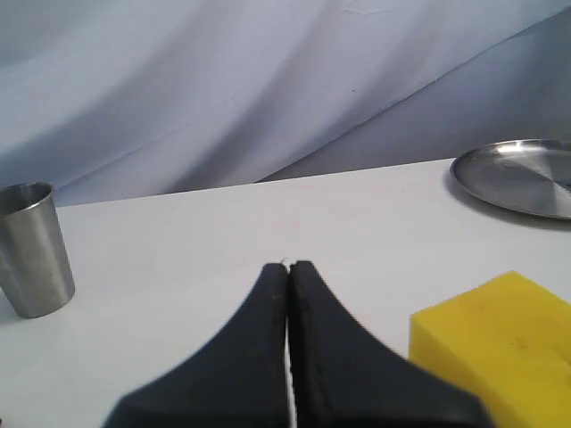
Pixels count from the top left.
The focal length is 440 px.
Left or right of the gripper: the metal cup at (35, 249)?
left
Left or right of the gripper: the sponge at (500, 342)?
right
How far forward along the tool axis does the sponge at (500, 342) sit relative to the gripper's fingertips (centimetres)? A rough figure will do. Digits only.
9
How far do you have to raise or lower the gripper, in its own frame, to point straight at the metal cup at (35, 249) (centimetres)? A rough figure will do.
down: 12
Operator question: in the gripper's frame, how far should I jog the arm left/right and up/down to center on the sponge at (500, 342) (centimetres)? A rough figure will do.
right: 11 and down: 8
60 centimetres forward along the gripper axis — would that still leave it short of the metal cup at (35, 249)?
No.
